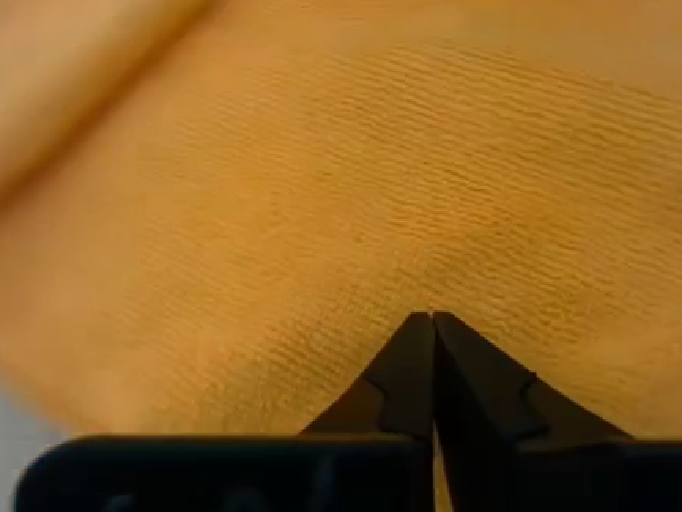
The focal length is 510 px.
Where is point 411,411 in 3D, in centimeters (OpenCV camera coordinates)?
(0.9, 2.0, 6.4)

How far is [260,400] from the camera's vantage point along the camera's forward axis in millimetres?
119

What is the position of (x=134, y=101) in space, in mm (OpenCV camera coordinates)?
(-63, -47, 162)

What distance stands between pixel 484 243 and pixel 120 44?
0.416 ft

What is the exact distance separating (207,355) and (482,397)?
0.078m

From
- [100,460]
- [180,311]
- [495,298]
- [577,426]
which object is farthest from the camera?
[180,311]

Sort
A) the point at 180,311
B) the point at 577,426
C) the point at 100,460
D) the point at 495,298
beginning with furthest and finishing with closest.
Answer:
1. the point at 180,311
2. the point at 495,298
3. the point at 577,426
4. the point at 100,460

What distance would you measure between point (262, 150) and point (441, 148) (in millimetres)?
50

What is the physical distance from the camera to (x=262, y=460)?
1.37 inches

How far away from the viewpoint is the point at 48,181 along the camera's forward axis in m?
0.160

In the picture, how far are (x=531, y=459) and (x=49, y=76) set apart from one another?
17.1 cm

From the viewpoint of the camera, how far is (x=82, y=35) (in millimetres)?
162

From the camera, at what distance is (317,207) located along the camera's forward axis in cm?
13.4

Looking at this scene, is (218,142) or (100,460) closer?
(100,460)

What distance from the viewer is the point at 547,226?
0.113 meters

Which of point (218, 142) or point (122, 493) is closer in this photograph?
point (122, 493)

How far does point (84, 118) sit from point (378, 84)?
0.093 metres

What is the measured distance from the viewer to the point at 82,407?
13.0 cm

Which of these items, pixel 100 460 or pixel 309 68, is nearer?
pixel 100 460

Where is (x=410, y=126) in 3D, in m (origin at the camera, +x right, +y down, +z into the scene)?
(0.018, -0.033, 0.130)

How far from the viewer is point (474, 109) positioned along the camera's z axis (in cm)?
12.5

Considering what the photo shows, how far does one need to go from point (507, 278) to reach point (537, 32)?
6.5cm

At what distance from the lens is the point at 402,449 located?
35 mm
